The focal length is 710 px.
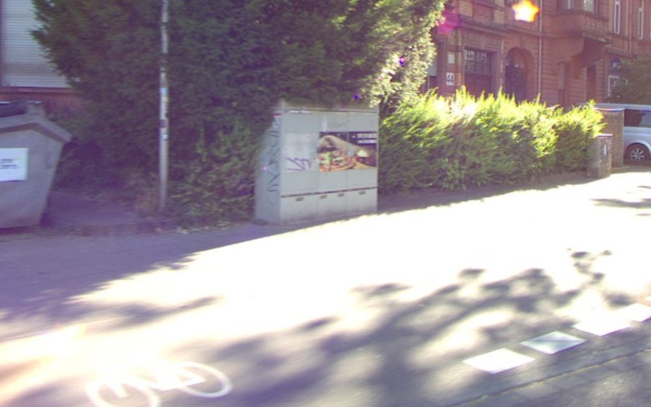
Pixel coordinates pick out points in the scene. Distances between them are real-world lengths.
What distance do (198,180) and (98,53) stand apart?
82.0 inches

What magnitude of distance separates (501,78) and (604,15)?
7.22 m

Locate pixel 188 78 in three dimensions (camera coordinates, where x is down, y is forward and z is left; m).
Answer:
(-1.48, 8.65, 1.71)

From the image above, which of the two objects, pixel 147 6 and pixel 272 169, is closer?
pixel 147 6

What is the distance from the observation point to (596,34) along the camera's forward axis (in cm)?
2904

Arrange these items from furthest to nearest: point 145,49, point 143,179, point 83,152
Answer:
point 83,152 → point 143,179 → point 145,49

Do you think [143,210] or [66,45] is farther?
[66,45]

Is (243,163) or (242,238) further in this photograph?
(243,163)

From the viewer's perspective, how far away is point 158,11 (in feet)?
27.9

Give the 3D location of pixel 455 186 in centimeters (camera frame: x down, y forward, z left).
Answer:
(-30, 1310, -238)

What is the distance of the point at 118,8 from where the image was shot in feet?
26.8

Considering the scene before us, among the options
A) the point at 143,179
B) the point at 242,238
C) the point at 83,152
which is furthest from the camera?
the point at 83,152

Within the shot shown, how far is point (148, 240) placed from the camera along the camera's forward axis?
7.68 meters

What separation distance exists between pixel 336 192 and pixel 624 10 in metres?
31.5

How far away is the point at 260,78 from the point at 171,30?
123 centimetres

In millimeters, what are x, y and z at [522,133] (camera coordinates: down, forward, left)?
(-1378, 14355, -3950)

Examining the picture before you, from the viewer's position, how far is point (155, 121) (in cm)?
882

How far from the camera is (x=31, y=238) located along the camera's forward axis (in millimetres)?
7482

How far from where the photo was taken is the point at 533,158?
49.2 ft

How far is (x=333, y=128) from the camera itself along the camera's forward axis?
31.5 ft

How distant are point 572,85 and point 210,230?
26067mm

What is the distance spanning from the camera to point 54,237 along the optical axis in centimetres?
765

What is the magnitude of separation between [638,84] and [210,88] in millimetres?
23387
